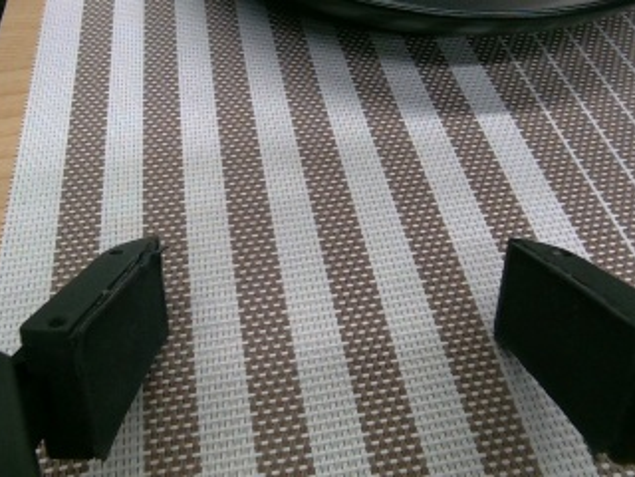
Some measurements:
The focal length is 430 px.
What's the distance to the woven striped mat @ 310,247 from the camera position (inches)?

approx. 4.4 inches

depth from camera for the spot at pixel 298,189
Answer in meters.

approx. 0.120 meters

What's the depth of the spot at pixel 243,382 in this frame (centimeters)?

approx. 9.4 centimeters

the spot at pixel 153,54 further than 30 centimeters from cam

no

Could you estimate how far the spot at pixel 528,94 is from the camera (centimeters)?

approx. 14.3 centimeters

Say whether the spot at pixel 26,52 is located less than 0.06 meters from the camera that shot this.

no

